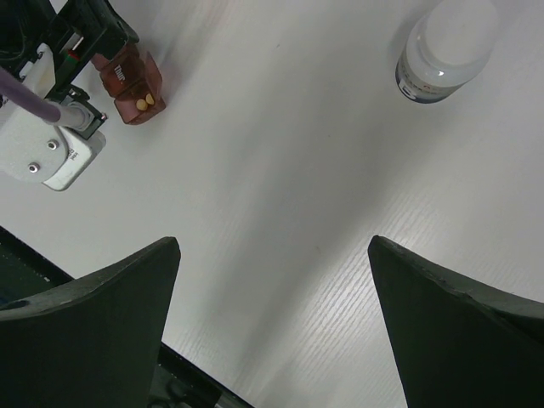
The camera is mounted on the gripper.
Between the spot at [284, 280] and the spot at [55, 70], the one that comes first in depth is the spot at [55, 70].
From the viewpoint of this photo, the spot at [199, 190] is 32.1 centimeters away.
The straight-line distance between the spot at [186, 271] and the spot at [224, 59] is 20.7 centimeters.
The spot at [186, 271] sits 33.4 centimeters from the camera.
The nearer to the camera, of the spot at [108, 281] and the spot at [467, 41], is the spot at [108, 281].
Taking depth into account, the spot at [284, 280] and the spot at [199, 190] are 11.8 centimeters apart.
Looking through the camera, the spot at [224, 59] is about 30.2 centimeters away.
